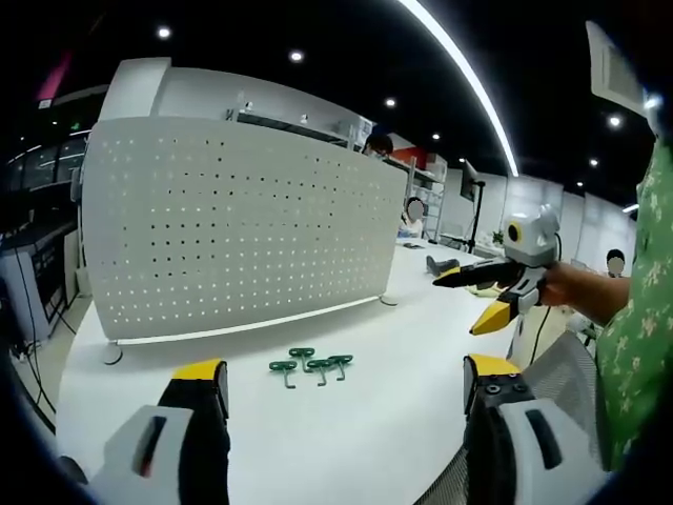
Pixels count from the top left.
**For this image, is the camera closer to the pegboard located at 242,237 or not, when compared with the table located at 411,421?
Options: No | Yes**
No

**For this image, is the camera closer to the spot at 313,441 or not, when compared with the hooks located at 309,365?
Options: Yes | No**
Yes

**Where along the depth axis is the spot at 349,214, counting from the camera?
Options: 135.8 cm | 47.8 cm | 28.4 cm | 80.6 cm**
47.8 cm

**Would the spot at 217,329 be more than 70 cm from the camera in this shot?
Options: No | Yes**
No

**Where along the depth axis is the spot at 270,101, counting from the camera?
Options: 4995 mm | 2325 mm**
2325 mm

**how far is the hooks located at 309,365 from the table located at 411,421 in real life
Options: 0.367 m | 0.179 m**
0.179 m

